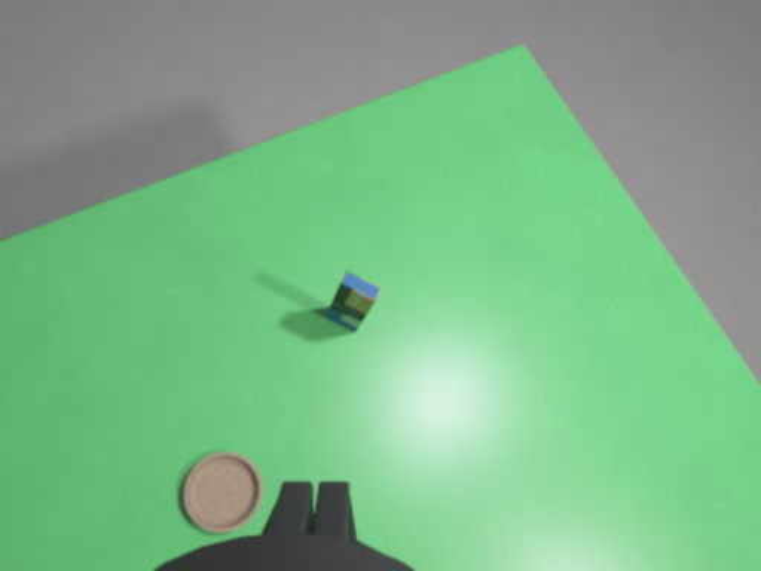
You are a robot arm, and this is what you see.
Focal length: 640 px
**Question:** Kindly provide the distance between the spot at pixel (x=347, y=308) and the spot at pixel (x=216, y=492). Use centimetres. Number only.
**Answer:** 15.1

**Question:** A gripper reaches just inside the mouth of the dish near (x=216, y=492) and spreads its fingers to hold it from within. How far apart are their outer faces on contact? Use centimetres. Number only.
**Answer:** 4.6

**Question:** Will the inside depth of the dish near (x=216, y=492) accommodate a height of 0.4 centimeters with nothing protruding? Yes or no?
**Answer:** yes

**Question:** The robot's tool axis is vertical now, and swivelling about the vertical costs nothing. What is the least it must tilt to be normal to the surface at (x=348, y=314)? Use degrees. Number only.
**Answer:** 90

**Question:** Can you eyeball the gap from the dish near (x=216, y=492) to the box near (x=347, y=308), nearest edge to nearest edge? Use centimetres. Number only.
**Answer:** 11.6

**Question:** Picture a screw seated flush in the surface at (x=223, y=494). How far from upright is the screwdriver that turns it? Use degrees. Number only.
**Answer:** 0

